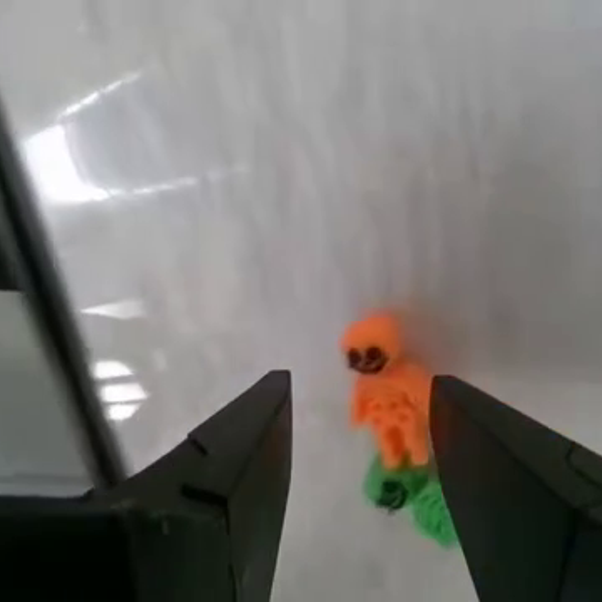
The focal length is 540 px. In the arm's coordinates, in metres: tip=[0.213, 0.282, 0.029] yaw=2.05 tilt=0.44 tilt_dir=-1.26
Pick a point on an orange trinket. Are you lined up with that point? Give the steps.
Orange trinket: pixel (383, 398)
Where the gripper would land: (380, 373)
Gap right in the picture ≈ 0.001 m
Gap up in the picture ≈ -0.006 m
Picture right, in the arm's axes = (cos(yaw), sin(yaw)) = (cos(2.05), sin(2.05)) = (-0.461, 0.887)
Picture up, in the arm's axes = (-sin(yaw), cos(yaw)) = (-0.887, -0.461)
Move = gap right × picture right + gap up × picture up = 0.001 × (-0.461, 0.887) + (-0.006) × (-0.887, -0.461) = (0.005, 0.004) m
Target = tip + move = (0.213, 0.282) + (0.005, 0.004) = (0.218, 0.286) m
Distance to move = √(0.005² + 0.004²) = 0.006 m
Lined up (within 0.02 m)? 0.006 < 0.02, so yes
